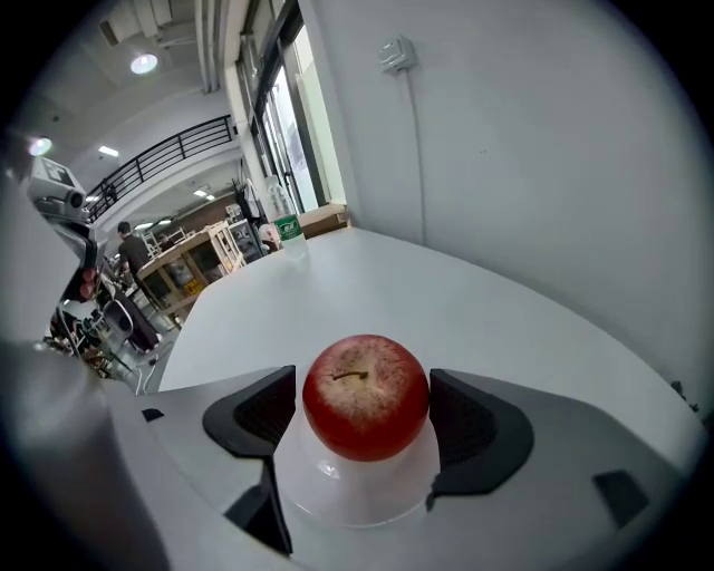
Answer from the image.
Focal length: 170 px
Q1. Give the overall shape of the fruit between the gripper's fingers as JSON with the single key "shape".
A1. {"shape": "round"}

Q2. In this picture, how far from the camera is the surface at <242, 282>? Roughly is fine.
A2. The surface at <242, 282> sits 422 mm from the camera.

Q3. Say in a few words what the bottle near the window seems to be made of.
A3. Clear plastic

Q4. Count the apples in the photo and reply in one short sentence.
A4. There is one apple.

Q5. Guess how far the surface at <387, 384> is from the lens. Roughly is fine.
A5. The distance between the lens and the surface at <387, 384> is 73 mm.

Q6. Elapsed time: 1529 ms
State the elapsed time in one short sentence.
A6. The elapsed time is 1529 ms.

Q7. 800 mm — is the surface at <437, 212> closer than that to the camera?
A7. Yep

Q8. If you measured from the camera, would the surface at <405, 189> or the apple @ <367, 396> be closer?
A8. Comparing the surface at <405, 189> and the apple @ <367, 396>, the smaller distance from the camera belongs to the apple @ <367, 396>.

